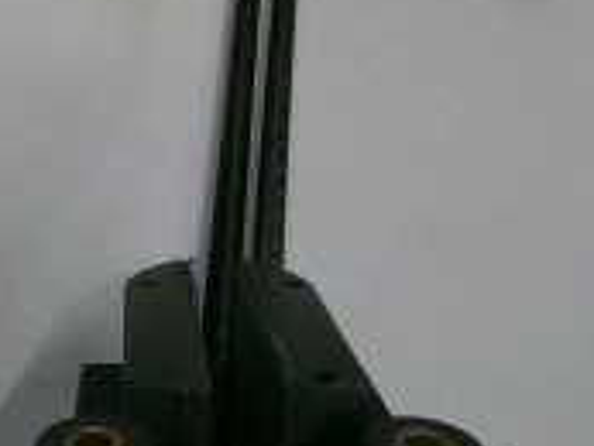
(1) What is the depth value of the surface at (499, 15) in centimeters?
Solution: 17.3
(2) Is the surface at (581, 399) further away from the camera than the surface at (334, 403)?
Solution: yes
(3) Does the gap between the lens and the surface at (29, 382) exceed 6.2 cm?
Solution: yes
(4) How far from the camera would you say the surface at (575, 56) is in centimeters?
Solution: 17.4
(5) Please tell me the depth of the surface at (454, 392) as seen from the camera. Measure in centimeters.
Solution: 12.7
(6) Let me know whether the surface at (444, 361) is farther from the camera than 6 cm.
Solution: yes
